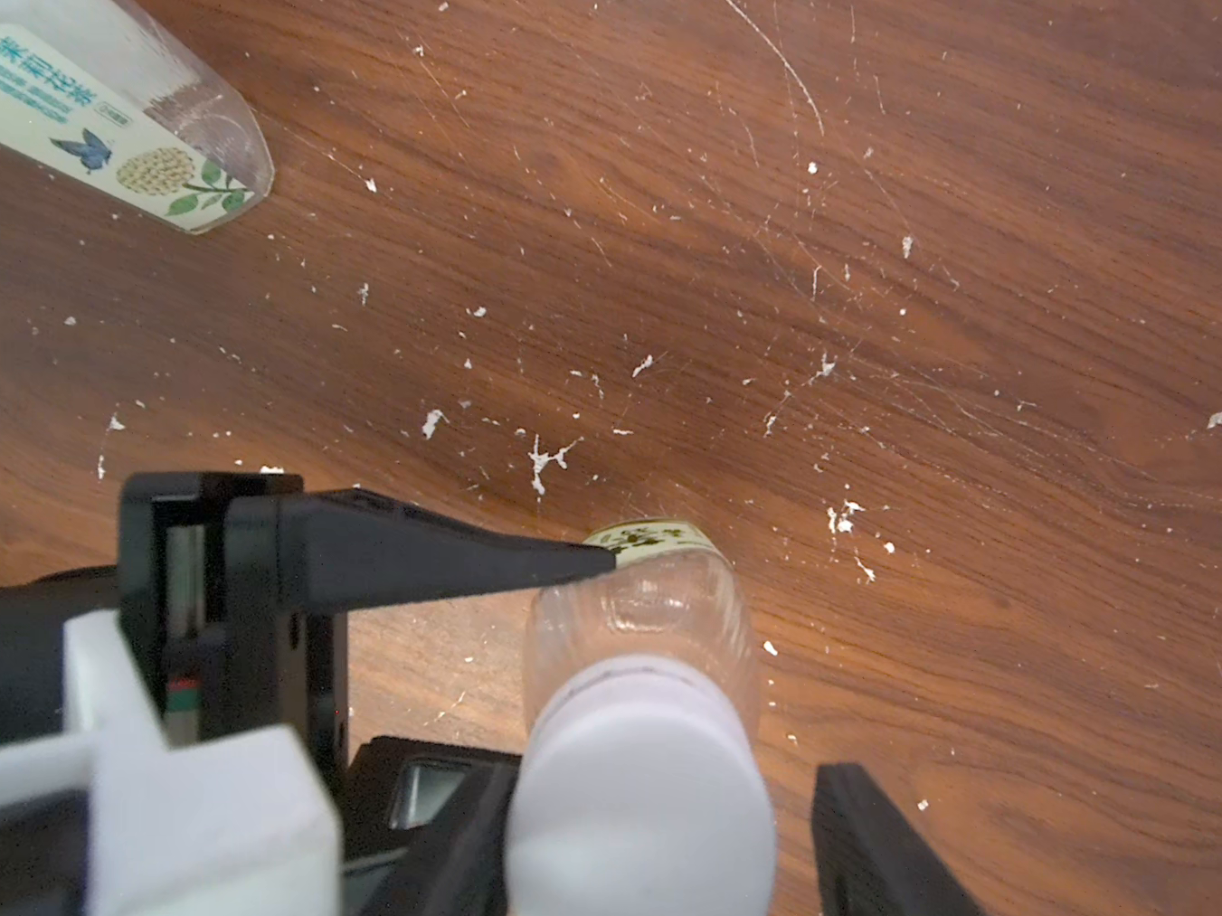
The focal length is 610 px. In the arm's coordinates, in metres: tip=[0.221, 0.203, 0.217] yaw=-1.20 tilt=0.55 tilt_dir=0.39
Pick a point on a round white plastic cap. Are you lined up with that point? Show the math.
Round white plastic cap: pixel (641, 846)
Going straight down, the gripper lands at: (642, 798)
Gap right in the image: about 0.000 m
Gap up in the image: about -0.002 m
Image right, in the arm's axes = (cos(yaw), sin(yaw)) = (cos(-1.20), sin(-1.20)) = (0.362, -0.932)
Image up, in the arm's axes = (-sin(yaw), cos(yaw)) = (0.932, 0.362)
Move = gap right * image right + gap up * image up = 0.000 * (0.362, -0.932) + (-0.002) * (0.932, 0.362) = (-0.002, -0.001) m
New position = tip + move = (0.221, 0.203) + (-0.002, -0.001) = (0.219, 0.202) m
Distance to move = sqrt((-0.002)^2 + (-0.001)^2) = 0.002 m
Lined up (within 0.02 m)? 0.002 < 0.02, so yes
